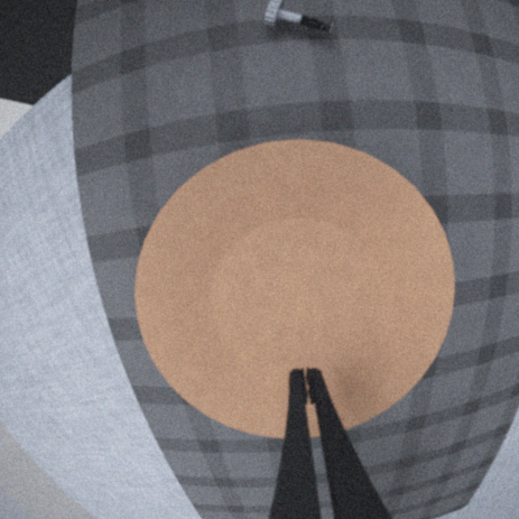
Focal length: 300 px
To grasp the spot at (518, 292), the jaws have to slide right.
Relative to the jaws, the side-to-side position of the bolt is 0.001 m to the left.
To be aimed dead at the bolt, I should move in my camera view up.
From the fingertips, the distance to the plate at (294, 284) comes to 0.075 m.
